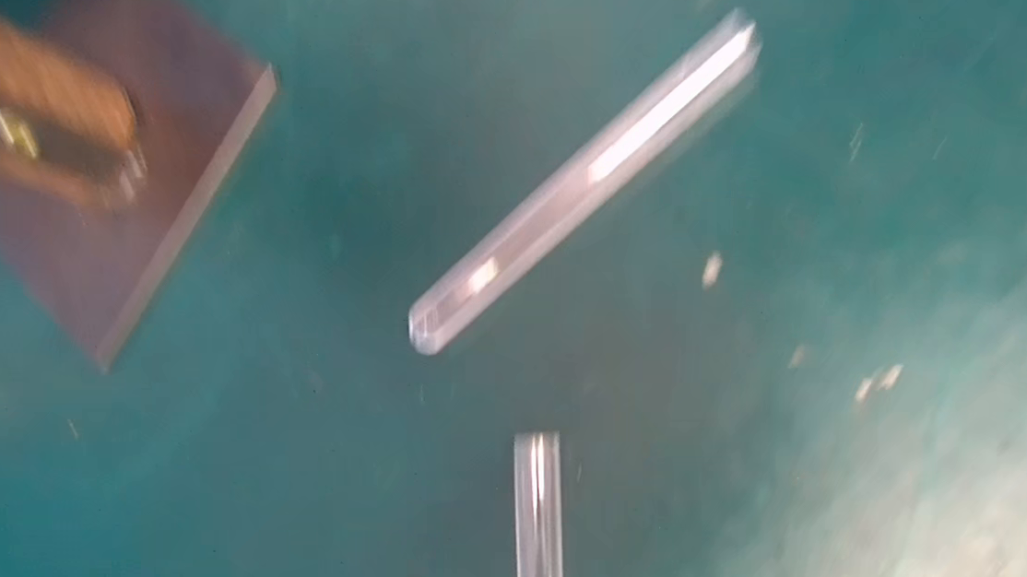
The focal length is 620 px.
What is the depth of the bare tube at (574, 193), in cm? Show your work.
Actual size ~ 15.6 cm
Edge pixels: (411, 341), (755, 29)
Apparent size = sqrt((755 - 411)**2 + (341 - 29)**2) = 464 px
Distance from the camera = focal length * actual size / apparent size = 620 * 15.6 / 464 = 20.8 cm
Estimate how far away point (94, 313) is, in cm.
26.4
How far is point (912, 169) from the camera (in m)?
0.188
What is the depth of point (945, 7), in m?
0.191
